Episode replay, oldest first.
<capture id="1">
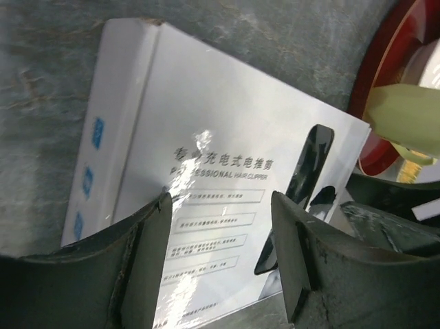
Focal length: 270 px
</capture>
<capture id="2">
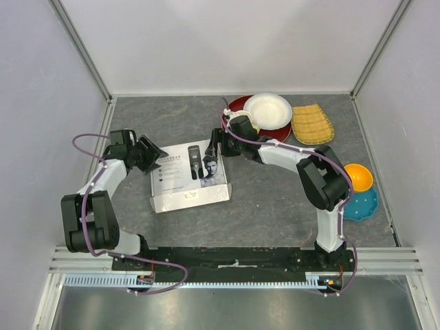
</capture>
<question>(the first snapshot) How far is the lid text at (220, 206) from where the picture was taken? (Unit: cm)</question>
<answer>18.2 centimetres</answer>
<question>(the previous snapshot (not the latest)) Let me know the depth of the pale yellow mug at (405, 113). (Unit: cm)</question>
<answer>33.2 centimetres</answer>
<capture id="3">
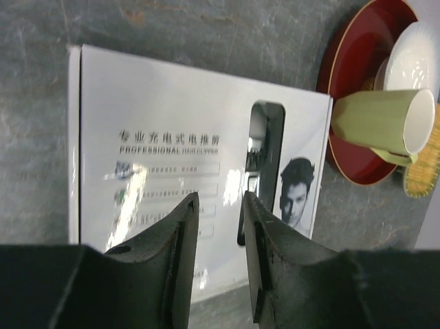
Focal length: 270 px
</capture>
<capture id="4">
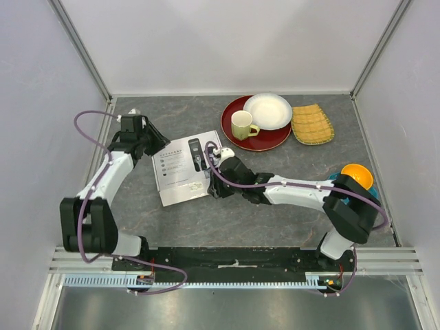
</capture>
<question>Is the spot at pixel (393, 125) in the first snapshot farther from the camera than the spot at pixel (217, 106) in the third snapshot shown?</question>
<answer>Yes</answer>
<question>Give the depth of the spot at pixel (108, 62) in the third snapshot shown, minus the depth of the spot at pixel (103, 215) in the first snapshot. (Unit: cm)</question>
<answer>4.9 centimetres</answer>
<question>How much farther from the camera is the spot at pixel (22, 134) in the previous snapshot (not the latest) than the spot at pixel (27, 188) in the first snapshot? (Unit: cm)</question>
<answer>5.2 centimetres</answer>
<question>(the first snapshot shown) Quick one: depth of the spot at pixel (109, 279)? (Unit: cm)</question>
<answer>6.9 centimetres</answer>
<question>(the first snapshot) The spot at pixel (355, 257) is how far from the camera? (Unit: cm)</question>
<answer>6.2 centimetres</answer>
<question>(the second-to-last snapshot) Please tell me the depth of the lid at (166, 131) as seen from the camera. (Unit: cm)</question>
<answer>21.2 centimetres</answer>
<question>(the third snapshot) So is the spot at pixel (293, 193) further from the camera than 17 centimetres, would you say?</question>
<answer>Yes</answer>
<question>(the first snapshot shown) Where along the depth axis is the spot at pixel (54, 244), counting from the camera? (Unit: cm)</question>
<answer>18.4 centimetres</answer>
